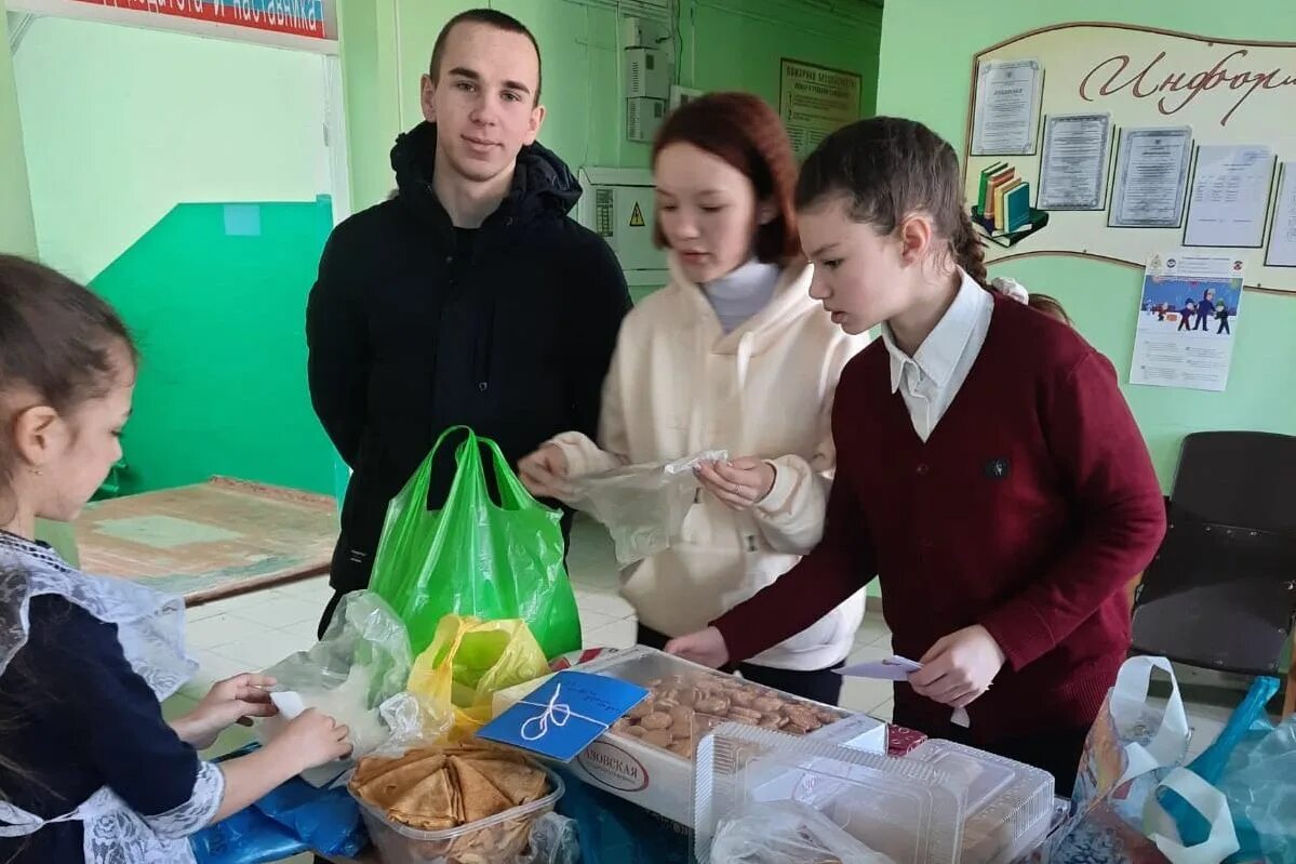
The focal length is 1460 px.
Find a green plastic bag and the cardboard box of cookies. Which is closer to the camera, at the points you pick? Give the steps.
Green plastic bag: at (476, 554), depth ≈ 186.4 cm
Cardboard box of cookies: at (685, 721), depth ≈ 157.4 cm
Comparison: 157.4 < 186.4
Answer: cardboard box of cookies
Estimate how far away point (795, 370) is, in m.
1.923
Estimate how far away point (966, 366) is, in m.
1.720
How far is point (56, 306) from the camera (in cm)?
144.7
